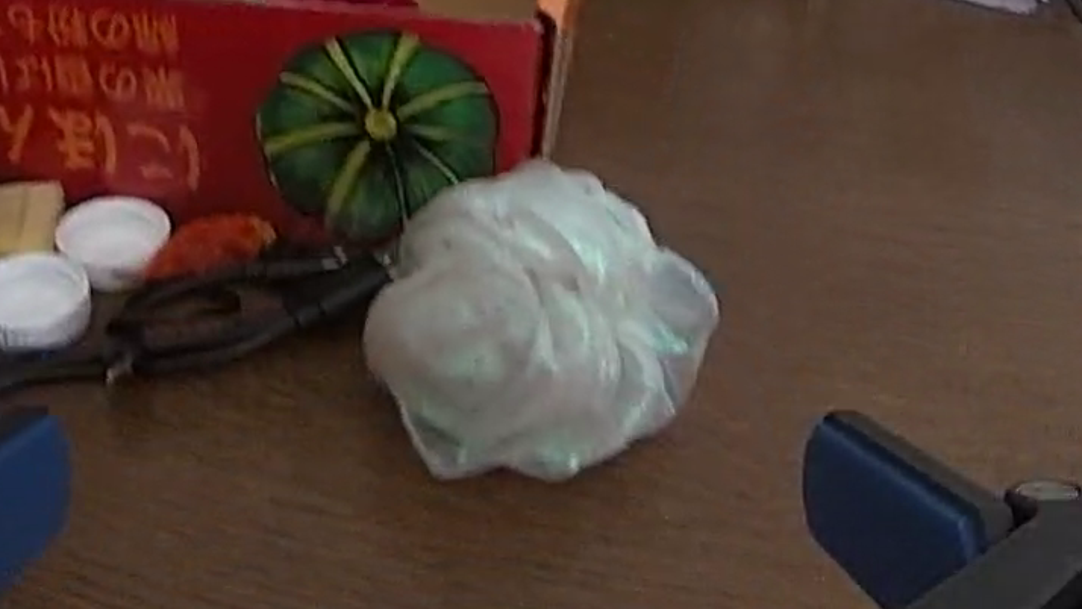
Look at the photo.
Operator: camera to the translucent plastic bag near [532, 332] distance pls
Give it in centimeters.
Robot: 20.7 cm
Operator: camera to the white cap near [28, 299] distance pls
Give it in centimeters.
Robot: 25.6 cm
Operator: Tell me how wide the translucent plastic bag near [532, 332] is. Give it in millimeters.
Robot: 60 mm
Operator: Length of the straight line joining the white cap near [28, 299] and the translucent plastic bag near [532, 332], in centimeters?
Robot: 12.6 cm
